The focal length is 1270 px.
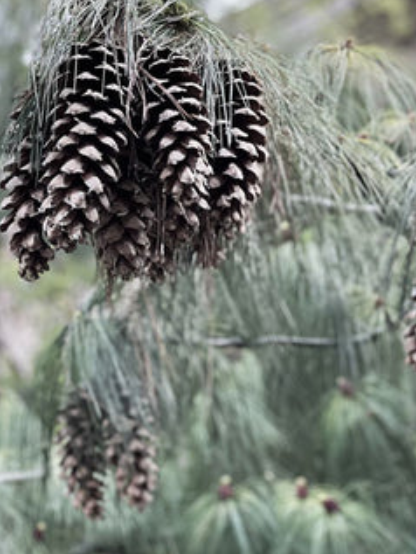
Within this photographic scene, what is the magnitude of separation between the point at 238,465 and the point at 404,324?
655 mm

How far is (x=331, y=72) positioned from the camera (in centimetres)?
148

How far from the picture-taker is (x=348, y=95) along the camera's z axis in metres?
1.54

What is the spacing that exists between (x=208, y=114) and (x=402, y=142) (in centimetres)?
50

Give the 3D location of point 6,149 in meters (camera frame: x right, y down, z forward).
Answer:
(-0.18, -0.11, 1.10)

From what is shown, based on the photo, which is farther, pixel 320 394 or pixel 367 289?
pixel 320 394

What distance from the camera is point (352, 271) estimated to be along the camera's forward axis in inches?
61.6

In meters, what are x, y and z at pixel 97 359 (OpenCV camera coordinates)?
(-0.13, 0.09, 1.47)

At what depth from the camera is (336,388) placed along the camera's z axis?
1912 millimetres

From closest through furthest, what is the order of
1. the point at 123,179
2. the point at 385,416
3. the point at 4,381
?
1. the point at 123,179
2. the point at 385,416
3. the point at 4,381

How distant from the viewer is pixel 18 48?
2956mm

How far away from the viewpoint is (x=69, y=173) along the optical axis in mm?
956

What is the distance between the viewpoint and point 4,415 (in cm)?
211

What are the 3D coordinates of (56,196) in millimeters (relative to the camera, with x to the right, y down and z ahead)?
(-114, -60, 953)

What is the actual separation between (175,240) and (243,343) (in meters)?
0.56

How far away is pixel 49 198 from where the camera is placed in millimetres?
947

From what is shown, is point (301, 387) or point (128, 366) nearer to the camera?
point (128, 366)

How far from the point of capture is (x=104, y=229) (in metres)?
1.02

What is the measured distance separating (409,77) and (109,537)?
0.96 m

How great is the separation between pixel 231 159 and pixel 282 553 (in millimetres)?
876

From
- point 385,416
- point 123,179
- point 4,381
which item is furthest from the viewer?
point 4,381

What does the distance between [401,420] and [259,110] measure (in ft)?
3.15

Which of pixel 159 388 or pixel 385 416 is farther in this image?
pixel 385 416
